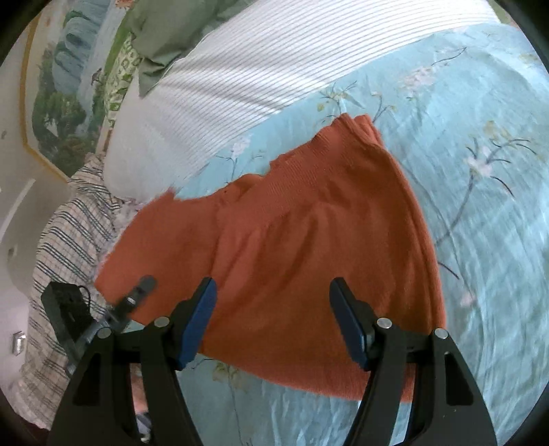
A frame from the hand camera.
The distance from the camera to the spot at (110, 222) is 721 millimetres.
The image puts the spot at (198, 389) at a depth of 217 millimetres.
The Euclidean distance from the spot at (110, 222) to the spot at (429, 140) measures 1026 millimetres.
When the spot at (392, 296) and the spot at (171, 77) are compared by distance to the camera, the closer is the spot at (392, 296).
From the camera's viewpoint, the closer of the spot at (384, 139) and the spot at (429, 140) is the spot at (429, 140).
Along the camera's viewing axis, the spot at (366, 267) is 137 millimetres out.
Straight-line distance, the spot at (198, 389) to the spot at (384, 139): 388 millimetres.
